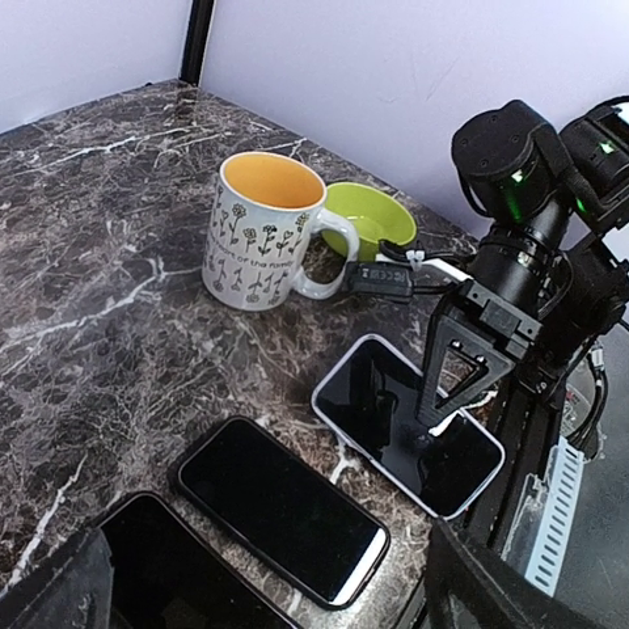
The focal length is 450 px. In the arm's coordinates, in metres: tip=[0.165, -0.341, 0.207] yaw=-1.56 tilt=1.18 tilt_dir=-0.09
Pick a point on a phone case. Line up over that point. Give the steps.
Phone case: at (195, 448)
Spot straight below the gripper: (195, 615)
Gap right in the picture ≈ -0.006 m
Gap up in the picture ≈ 0.118 m
Picture right, in the arm's axes = (cos(yaw), sin(yaw)) = (cos(-1.56), sin(-1.56)) = (0.011, -1.000)
Picture up, in the arm's axes = (-sin(yaw), cos(yaw)) = (1.000, 0.011)
Move = gap right × picture right + gap up × picture up = -0.006 × (0.011, -1.000) + 0.118 × (1.000, 0.011) = (0.118, 0.007) m
Target = tip + move = (0.165, -0.341) + (0.118, 0.007) = (0.283, -0.334) m
Distance to move = √(0.118² + 0.007²) = 0.118 m
Lined up before moving (within 0.02 m)? 0.118 ≥ 0.02, so no
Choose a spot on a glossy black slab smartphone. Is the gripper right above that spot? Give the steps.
Glossy black slab smartphone: at (317, 537)
Spot straight below the gripper: (195, 615)
Gap right in the picture ≈ 0.080 m
Gap up in the picture ≈ 0.056 m
Picture right, in the arm's axes = (cos(yaw), sin(yaw)) = (cos(-1.56), sin(-1.56)) = (0.011, -1.000)
Picture up, in the arm's axes = (-sin(yaw), cos(yaw)) = (1.000, 0.011)
Move = gap right × picture right + gap up × picture up = 0.080 × (0.011, -1.000) + 0.056 × (1.000, 0.011) = (0.057, -0.079) m
Target = tip + move = (0.165, -0.341) + (0.057, -0.079) = (0.222, -0.420) m
Distance to move = √(0.057² + (-0.079)²) = 0.097 m
Lined up (within 0.02 m)? 0.097 ≥ 0.02, so no
